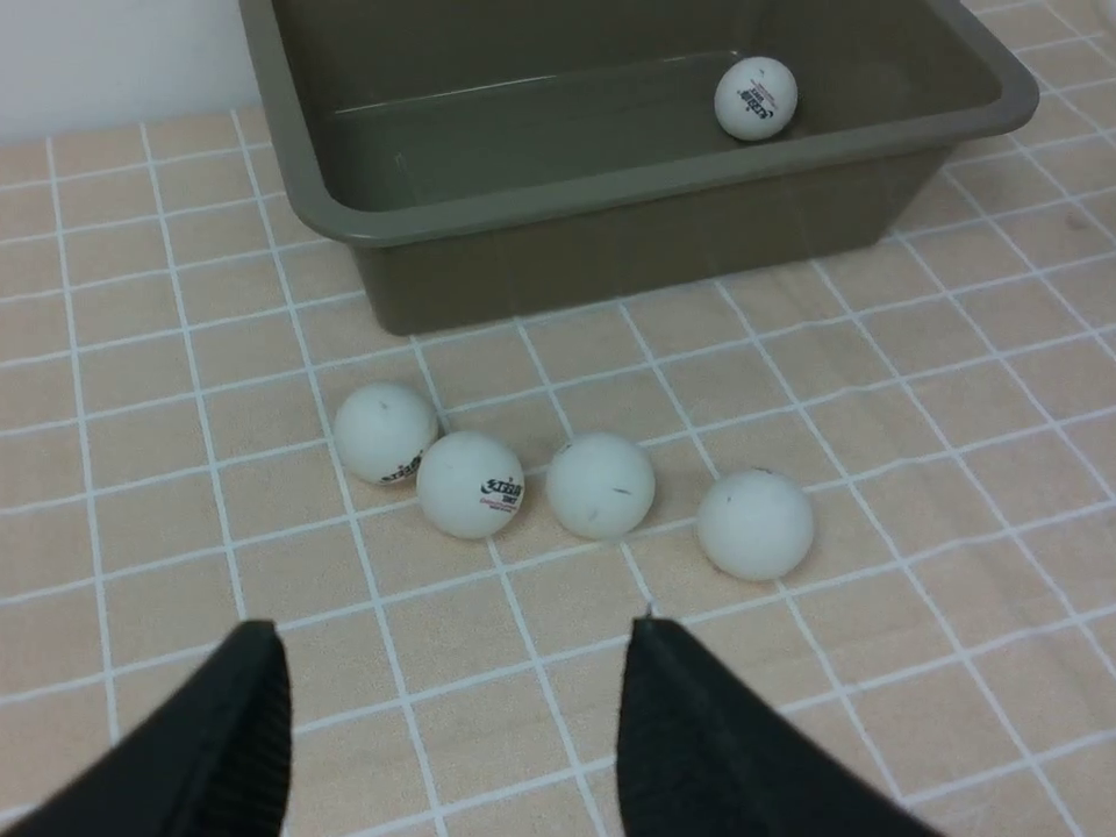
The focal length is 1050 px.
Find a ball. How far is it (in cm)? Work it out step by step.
Pixel: (755, 519)
Opposite edges: (702, 503), (809, 546)
Size in pixels = √((809 − 702)² + (546 − 503)²) = 115 px
Real size ≈ 3.8 cm
Depth = focal length × real size / size in pixels = 1050 × 3.8 / 115 = 34.7 cm
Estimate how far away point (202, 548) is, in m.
0.396
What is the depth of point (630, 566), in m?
0.391
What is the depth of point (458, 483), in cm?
37.2
